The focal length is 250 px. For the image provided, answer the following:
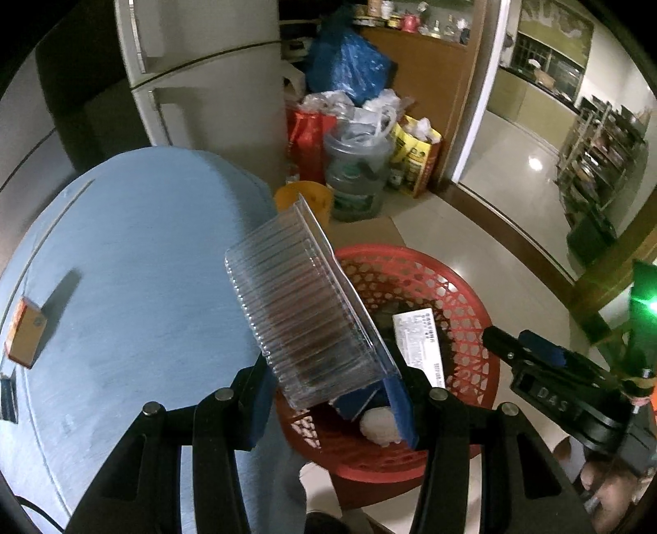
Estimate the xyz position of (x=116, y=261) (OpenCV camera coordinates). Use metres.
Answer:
(-0.232, -0.022, 0.205)

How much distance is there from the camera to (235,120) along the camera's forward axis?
2.258ft

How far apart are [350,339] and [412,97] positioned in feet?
4.020

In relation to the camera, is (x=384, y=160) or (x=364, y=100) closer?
(x=384, y=160)

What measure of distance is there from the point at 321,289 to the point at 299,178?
3.424 ft

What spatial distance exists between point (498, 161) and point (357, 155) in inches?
61.45

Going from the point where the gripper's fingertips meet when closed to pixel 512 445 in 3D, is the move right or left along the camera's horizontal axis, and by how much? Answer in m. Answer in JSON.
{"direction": "right", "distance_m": 0.054}

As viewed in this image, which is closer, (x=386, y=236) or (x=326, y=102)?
(x=386, y=236)

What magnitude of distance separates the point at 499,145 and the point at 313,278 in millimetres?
2621

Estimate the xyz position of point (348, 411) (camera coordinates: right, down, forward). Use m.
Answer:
(0.020, 0.133, 0.235)

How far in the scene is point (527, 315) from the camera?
2.726 feet

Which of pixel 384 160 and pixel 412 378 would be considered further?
pixel 384 160

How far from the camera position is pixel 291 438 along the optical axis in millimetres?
169

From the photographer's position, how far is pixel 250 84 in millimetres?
616

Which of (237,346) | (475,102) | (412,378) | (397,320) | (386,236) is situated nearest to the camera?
(412,378)

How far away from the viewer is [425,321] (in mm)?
261

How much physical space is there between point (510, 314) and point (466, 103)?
906 millimetres

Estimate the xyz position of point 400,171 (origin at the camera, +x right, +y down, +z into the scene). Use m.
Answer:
(0.327, -0.504, 1.043)

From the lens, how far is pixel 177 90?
46.5 centimetres

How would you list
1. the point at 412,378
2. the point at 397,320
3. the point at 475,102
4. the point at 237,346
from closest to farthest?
the point at 412,378, the point at 237,346, the point at 397,320, the point at 475,102

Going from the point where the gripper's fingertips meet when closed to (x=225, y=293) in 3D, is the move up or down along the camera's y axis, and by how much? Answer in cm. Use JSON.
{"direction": "up", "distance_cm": 2.6}

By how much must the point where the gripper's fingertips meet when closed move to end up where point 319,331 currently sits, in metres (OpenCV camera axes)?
(-0.003, -0.016, -0.036)

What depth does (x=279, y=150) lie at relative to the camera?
0.924 meters

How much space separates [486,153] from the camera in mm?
1560

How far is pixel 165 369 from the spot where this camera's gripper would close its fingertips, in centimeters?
12.7

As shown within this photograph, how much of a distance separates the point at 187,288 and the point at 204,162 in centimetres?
20.8

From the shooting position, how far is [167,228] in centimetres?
22.6
